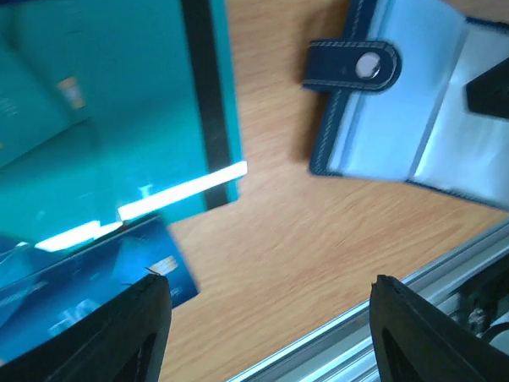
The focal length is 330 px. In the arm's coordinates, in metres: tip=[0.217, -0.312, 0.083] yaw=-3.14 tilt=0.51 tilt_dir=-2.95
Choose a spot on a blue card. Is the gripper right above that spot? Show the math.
Blue card: at (93, 289)
Spot straight below the gripper: (196, 198)
Gap right in the image ≈ -0.050 m
Gap up in the image ≈ -0.035 m
Image right, in the arm's axes = (cos(yaw), sin(yaw)) = (cos(-3.14), sin(-3.14)) = (-1.000, -0.002)
Image up, in the arm's axes = (-sin(yaw), cos(yaw)) = (0.002, -1.000)
Move = gap right * image right + gap up * image up = -0.050 * (-1.000, -0.002) + (-0.035) * (0.002, -1.000) = (0.050, 0.035) m
New position = tip + move = (0.217, -0.312) + (0.050, 0.035) = (0.267, -0.277) m
Distance to move = sqrt(0.050^2 + 0.035^2) = 0.061 m
Lined up (within 0.02 m)? 0.061 >= 0.02, so no
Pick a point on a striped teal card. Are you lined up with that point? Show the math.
Striped teal card: at (127, 103)
Spot straight below the gripper: (196, 198)
Gap right in the image ≈ -0.025 m
Gap up in the image ≈ 0.047 m
Image right, in the arm's axes = (cos(yaw), sin(yaw)) = (cos(-3.14), sin(-3.14)) = (-1.000, -0.002)
Image up, in the arm's axes = (-sin(yaw), cos(yaw)) = (0.002, -1.000)
Move = gap right * image right + gap up * image up = -0.025 * (-1.000, -0.002) + 0.047 * (0.002, -1.000) = (0.025, -0.047) m
New position = tip + move = (0.217, -0.312) + (0.025, -0.047) = (0.242, -0.359) m
Distance to move = sqrt(0.025^2 + (-0.047)^2) = 0.053 m
Lined up (within 0.02 m)? 0.053 >= 0.02, so no
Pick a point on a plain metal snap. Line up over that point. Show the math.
Plain metal snap: at (369, 64)
Spot straight below the gripper: (196, 198)
Gap right in the image ≈ 0.070 m
Gap up in the image ≈ 0.061 m
Image right, in the arm's axes = (cos(yaw), sin(yaw)) = (cos(-3.14), sin(-3.14)) = (-1.000, -0.002)
Image up, in the arm's axes = (-sin(yaw), cos(yaw)) = (0.002, -1.000)
Move = gap right * image right + gap up * image up = 0.070 * (-1.000, -0.002) + 0.061 * (0.002, -1.000) = (-0.070, -0.061) m
New position = tip + move = (0.217, -0.312) + (-0.070, -0.061) = (0.147, -0.373) m
Distance to move = sqrt((-0.070)^2 + (-0.061)^2) = 0.093 m
Lined up already (within 0.02 m)? 0.093 >= 0.02, so no
